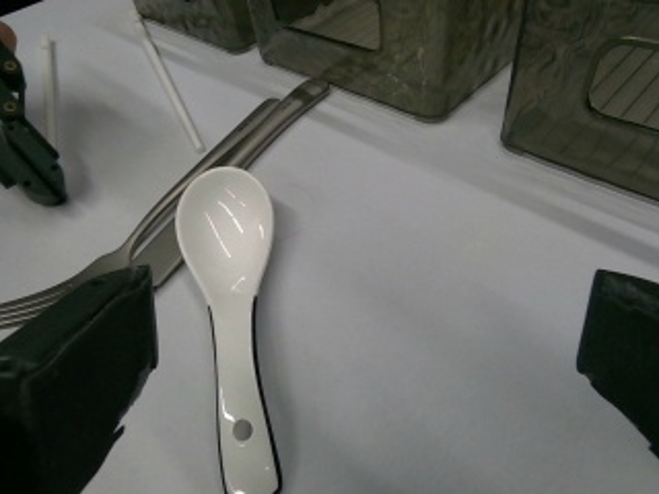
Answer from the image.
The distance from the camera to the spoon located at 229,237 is 19 centimetres.
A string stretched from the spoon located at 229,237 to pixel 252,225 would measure 1 centimetre.
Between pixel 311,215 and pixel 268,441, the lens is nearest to pixel 268,441.
